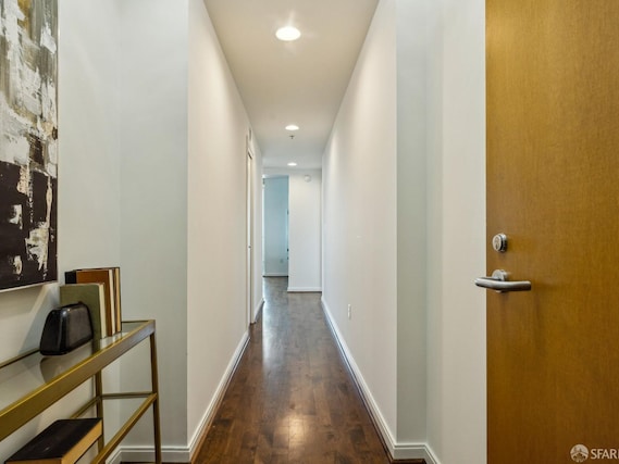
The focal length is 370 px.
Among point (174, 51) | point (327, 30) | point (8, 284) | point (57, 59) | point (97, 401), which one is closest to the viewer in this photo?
point (8, 284)

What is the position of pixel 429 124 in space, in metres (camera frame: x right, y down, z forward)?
(0.57, -0.52, 1.78)

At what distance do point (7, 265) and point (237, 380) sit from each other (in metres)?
2.23

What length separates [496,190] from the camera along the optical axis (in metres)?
1.08

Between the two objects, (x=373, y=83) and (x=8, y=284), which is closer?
(x=8, y=284)

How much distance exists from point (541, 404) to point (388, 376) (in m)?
1.15

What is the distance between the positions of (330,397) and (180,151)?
196cm

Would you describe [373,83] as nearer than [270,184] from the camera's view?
Yes

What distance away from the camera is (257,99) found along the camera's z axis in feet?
12.3

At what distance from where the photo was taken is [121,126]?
5.83ft

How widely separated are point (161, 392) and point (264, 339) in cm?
240

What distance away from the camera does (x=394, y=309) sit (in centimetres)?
185

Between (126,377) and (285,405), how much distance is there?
1.13 metres

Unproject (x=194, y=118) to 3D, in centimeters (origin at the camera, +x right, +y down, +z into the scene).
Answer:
(-61, -60, 191)

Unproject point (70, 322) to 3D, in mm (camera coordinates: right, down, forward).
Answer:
(-759, 286, 1132)

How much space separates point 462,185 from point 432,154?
14.2 inches

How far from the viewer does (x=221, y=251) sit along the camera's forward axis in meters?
2.67

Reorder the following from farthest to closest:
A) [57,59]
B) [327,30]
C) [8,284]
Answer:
[327,30] → [57,59] → [8,284]

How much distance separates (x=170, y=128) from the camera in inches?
70.4

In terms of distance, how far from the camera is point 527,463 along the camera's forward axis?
91cm

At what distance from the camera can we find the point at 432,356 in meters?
1.72

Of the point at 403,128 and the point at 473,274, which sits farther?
the point at 403,128

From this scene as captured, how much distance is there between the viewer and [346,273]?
141 inches
